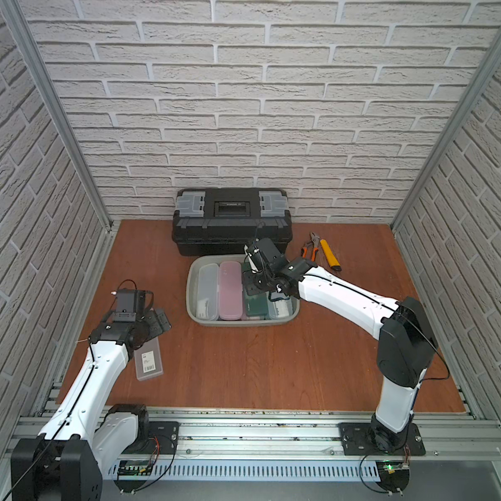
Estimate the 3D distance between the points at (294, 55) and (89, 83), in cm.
57.1
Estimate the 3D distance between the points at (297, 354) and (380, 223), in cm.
70.3
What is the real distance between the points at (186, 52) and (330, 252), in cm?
79.1
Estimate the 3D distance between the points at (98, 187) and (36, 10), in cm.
53.0
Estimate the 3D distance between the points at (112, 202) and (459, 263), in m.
1.228
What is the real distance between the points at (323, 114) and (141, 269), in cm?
79.9
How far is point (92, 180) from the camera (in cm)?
109.3
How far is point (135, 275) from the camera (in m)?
1.077
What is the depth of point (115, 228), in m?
1.232
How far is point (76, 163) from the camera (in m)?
1.018
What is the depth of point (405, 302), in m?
0.510
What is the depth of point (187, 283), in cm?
97.7
